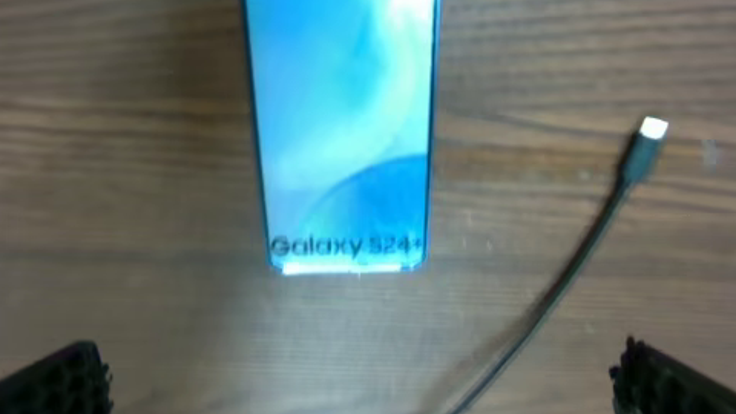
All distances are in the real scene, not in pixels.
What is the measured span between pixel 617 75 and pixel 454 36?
0.239ft

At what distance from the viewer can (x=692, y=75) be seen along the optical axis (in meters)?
0.216

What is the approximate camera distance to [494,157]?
0.227 m

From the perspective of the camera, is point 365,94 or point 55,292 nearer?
point 365,94

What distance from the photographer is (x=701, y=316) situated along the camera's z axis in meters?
0.272

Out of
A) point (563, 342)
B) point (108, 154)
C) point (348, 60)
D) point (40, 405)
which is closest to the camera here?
point (40, 405)

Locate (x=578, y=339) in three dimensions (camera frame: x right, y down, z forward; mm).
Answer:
(114, 72, 275)

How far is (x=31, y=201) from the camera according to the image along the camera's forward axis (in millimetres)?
224

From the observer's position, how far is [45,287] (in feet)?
0.800

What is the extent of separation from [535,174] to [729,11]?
0.099 meters

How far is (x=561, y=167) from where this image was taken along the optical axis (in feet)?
0.757

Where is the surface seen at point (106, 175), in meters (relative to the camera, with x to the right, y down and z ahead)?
(-0.119, -0.014, 0.220)

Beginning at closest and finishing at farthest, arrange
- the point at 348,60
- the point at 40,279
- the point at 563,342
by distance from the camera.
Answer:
the point at 348,60, the point at 40,279, the point at 563,342

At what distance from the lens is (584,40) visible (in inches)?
8.14

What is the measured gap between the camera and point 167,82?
0.670 feet

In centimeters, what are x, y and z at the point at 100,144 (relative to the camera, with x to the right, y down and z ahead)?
(-11.8, -2.7, 21.4)

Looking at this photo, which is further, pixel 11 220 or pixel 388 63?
pixel 11 220

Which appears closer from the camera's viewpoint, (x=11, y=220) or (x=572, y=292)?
(x=11, y=220)

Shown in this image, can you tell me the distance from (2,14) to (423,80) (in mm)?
170

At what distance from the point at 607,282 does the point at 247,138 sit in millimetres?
193

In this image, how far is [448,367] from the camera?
0.913 ft

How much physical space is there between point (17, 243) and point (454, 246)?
211mm

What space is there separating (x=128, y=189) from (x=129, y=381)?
0.385 feet
